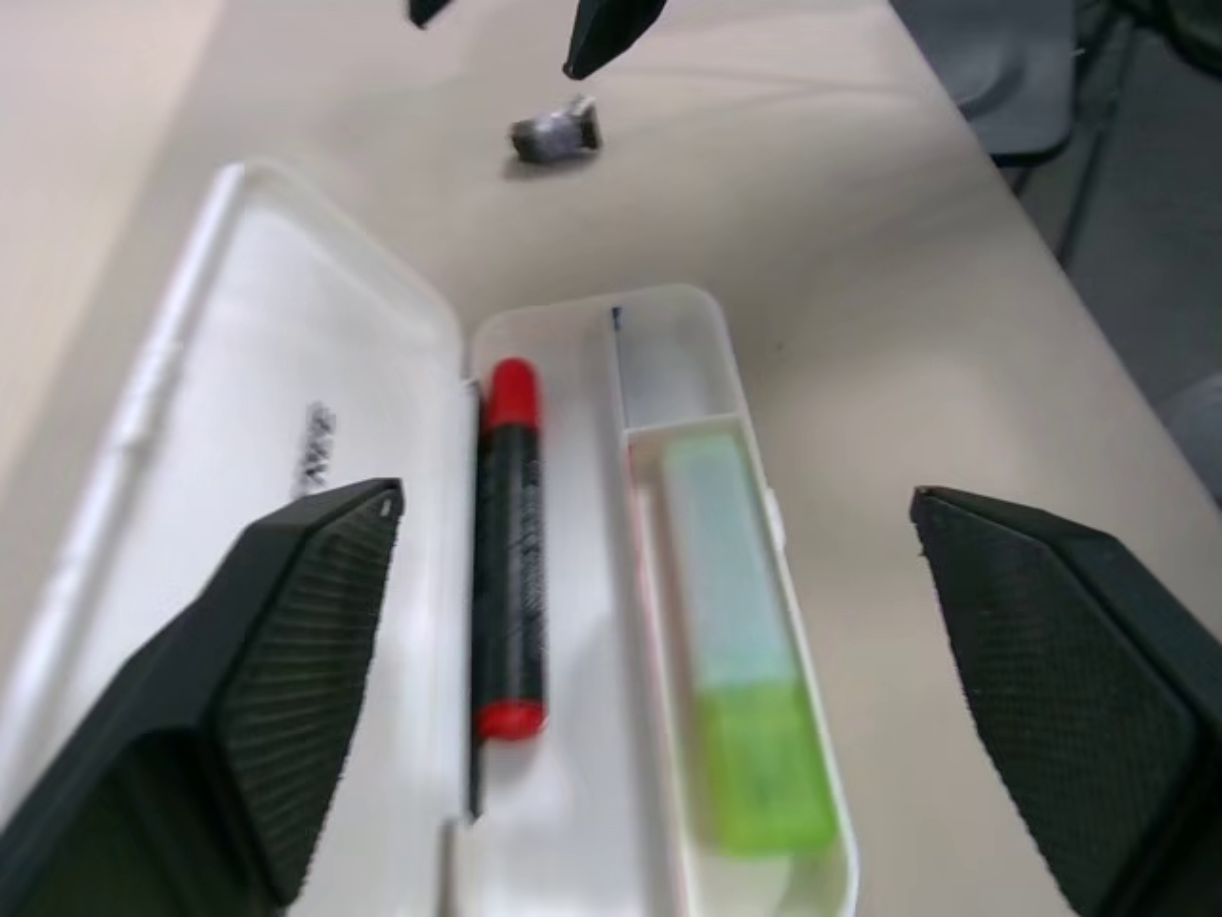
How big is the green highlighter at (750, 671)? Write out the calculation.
Actual span ≈ 12.2 cm
Edges: (714, 434), (779, 853)
Span in pixels = sqrt((779 - 714)^2 + (853 - 434)^2) = 424 px
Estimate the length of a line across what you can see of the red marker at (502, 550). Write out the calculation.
Actual span ≈ 1.9 cm
Edges: (476, 550), (541, 550)
Span in pixels = 541 - 476 = 65 px
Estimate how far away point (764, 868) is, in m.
0.169
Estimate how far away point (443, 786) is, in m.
0.191
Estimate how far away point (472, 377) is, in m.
0.274
